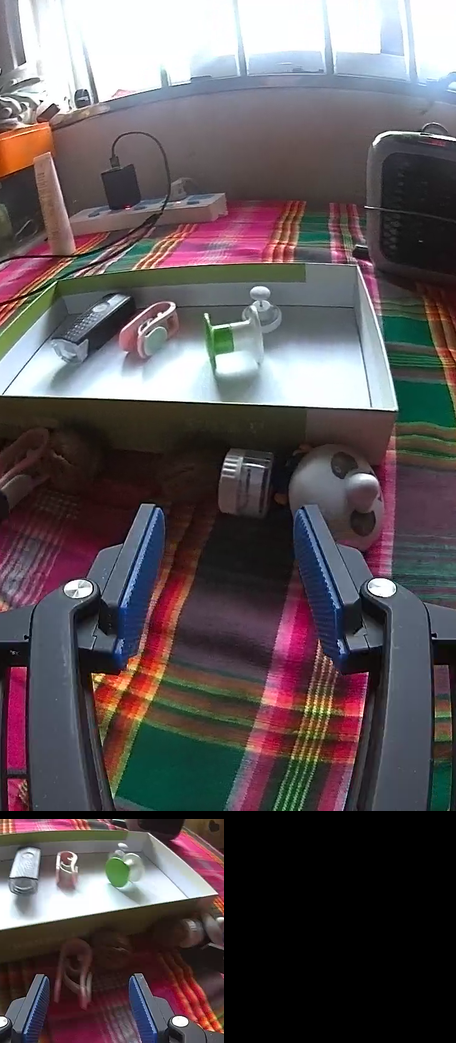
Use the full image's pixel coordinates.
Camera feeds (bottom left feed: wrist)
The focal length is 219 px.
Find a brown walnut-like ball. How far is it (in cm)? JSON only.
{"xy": [111, 945], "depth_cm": 15.0}
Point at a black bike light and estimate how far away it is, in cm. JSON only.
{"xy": [24, 872], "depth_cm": 19.0}
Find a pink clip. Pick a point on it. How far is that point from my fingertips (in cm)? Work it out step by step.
Where the fingertips would meet: pixel (88, 980), depth: about 13.1 cm
Pink clip: pixel (67, 867), depth: about 22.7 cm
Ahead = object depth - fingertip depth = 22.7 - 13.1 = 9.6 cm
Right of the fingertips: about -2.2 cm
Down from the fingertips: about -9.5 cm
Straight-line distance = sqrt(ahead^2 + right^2 + down^2) = sqrt(9.6^2 + (-2.2)^2 + (-9.5)^2) = 13.7 cm
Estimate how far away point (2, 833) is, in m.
0.29
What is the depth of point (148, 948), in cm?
18.6
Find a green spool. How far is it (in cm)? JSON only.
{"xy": [116, 872], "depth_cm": 22.9}
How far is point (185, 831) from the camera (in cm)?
48.8
